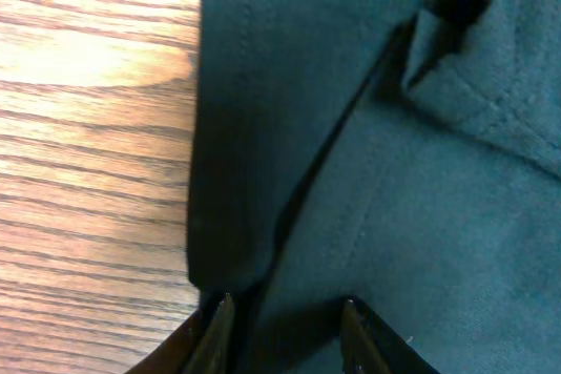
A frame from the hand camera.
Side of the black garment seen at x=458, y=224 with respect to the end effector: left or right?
Right
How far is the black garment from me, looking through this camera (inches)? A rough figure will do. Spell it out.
Four inches
